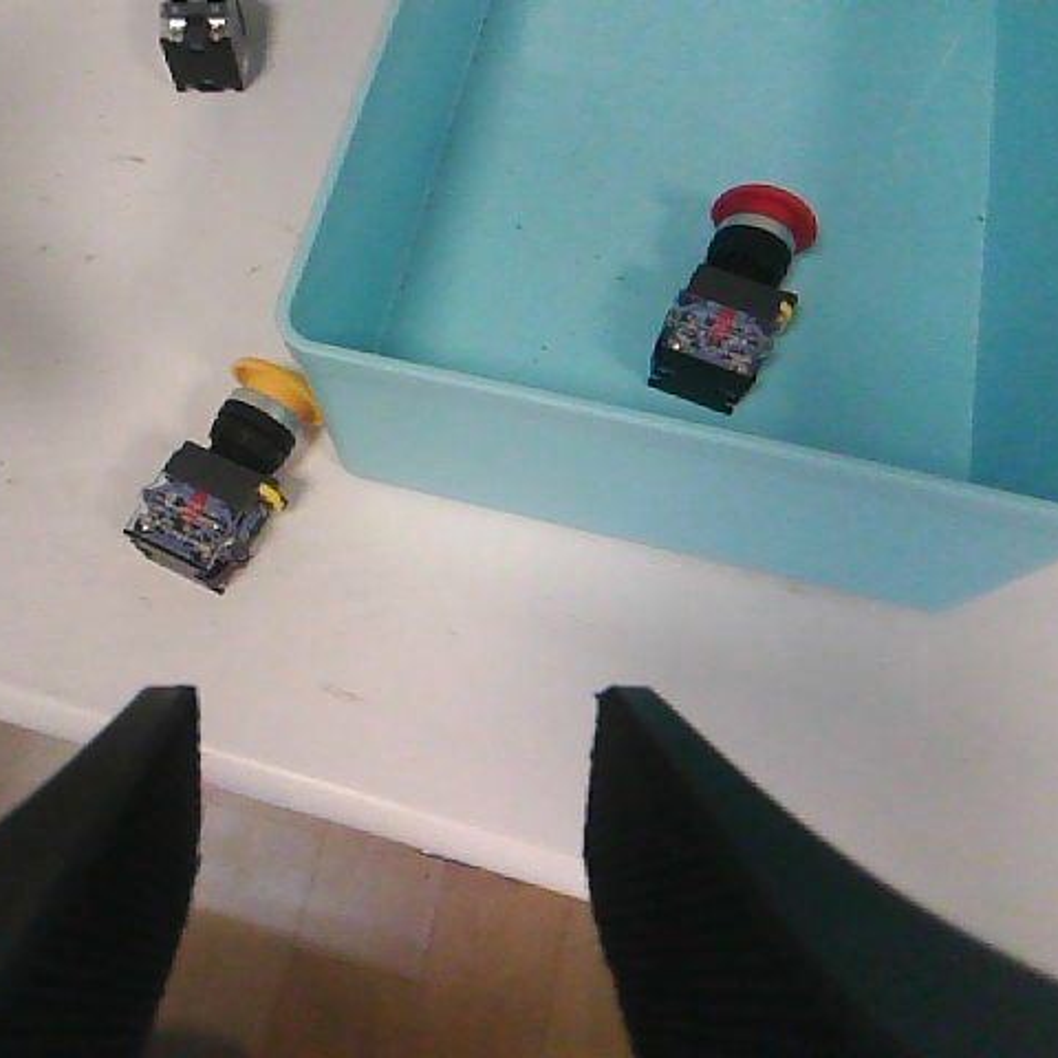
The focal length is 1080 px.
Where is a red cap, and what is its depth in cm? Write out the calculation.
Location: (768, 199)
Endpoints: (720, 196), (817, 228)
Apparent size = sqrt((817 - 720)^2 + (228 - 196)^2) = 102 px
Real size ≈ 3.7 cm
Distance = focal length * real size / apparent size = 1080 * 3.7 / 102 = 39.2 cm
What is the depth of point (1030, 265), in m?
0.39
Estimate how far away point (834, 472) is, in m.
0.29
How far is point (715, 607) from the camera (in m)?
0.38
